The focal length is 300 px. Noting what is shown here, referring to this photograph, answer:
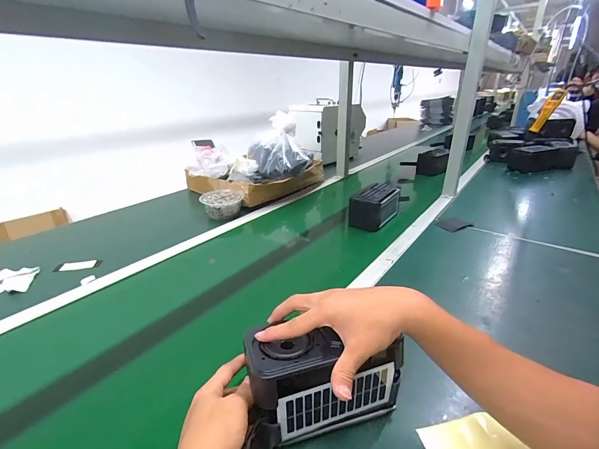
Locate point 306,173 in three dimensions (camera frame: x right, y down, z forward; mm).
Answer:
(24, -188, 1122)

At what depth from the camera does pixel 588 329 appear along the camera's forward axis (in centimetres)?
48.8

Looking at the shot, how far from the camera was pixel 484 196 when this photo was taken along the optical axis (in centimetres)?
106.9

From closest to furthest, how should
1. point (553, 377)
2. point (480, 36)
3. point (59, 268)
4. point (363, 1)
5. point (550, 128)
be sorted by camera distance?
point (553, 377)
point (363, 1)
point (59, 268)
point (480, 36)
point (550, 128)

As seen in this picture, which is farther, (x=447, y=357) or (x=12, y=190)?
(x=12, y=190)

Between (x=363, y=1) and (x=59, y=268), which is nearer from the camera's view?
(x=363, y=1)

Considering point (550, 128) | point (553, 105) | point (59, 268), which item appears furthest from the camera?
point (550, 128)

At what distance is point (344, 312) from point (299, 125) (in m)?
1.206

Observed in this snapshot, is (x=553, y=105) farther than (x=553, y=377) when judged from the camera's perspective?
Yes

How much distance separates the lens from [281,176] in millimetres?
1072

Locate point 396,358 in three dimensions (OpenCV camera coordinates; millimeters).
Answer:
(111, 153, 348)

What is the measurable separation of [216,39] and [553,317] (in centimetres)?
83.6

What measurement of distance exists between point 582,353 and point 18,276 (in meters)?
1.045

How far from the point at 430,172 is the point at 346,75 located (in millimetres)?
558

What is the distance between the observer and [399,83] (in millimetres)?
1907

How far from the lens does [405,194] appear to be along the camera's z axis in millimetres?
1412

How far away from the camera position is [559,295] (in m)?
0.562

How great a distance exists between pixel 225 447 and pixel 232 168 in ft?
3.220

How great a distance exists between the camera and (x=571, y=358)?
45.4cm

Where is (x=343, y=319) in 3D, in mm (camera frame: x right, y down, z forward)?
(45, 97, 310)

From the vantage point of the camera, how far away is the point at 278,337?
1.093 ft

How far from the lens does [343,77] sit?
1.107 metres

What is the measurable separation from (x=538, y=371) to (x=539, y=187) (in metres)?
1.063
